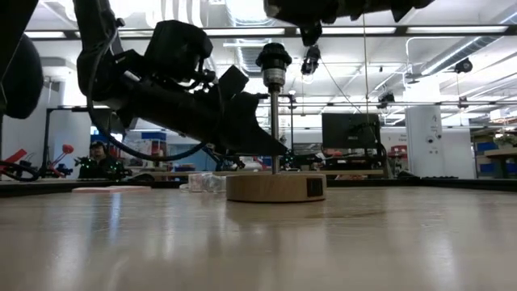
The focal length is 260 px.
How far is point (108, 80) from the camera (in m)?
0.317
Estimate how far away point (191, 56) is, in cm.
33.6
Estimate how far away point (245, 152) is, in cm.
33.5
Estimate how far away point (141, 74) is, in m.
0.345
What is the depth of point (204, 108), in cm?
33.5
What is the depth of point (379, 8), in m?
0.406
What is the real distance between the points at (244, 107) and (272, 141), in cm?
9.3
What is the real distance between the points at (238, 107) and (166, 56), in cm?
12.3
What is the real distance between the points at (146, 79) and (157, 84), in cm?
1.7
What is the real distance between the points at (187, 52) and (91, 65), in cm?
11.5
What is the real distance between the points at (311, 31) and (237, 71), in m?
0.204
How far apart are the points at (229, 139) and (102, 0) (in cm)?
28.9
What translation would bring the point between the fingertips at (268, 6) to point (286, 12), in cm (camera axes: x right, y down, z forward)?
2.8, 0.3, 1.4
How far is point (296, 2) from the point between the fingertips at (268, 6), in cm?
4.3
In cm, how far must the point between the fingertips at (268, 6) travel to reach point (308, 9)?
6.0
